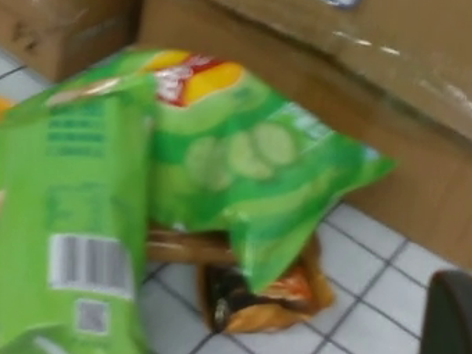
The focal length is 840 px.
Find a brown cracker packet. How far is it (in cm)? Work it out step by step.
Pixel: (300, 295)
Endpoints: (202, 307), (324, 275)
Size in pixels = √((324 − 202)² + (307 − 275)²) = 126 px
Actual size ≈ 7.1 cm
Depth = focal length × actual size ÷ size in pixels = 840 × 7.1 ÷ 126 = 47.3 cm
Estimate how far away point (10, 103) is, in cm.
53.7
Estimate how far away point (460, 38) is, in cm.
44.4
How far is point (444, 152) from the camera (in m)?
0.489
